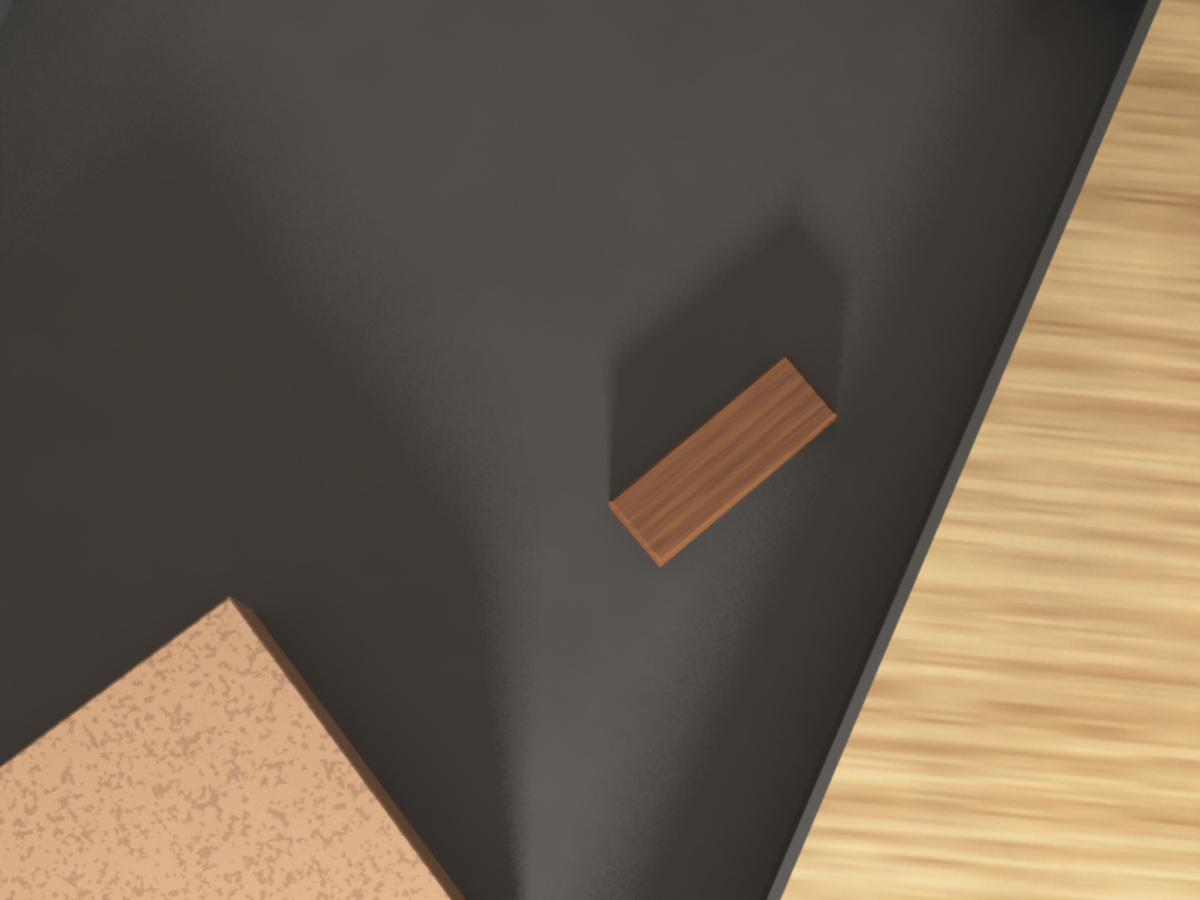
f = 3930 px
Q: Is the block at (722,460) at less than 70 centimetres from the camera?
A: no
Q: From the camera, how far is point (618,338)? Round it. Spell it out.
A: one hundred forty-seven centimetres
Q: What's the depth to point (347,385)? Round it. Spell it out.
A: one hundred forty-seven centimetres
